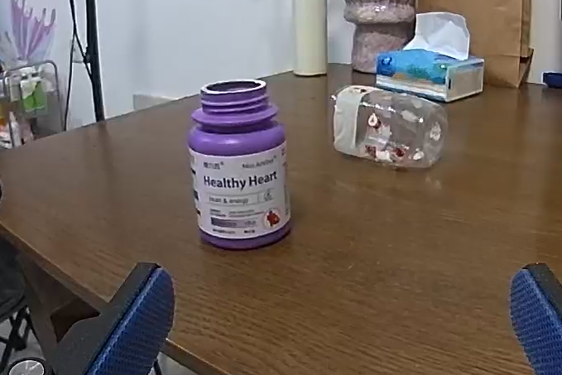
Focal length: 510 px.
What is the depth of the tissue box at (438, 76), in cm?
76.7
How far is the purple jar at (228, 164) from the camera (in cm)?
31.8
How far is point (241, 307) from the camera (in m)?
0.253
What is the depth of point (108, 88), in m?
1.622
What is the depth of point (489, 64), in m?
0.835
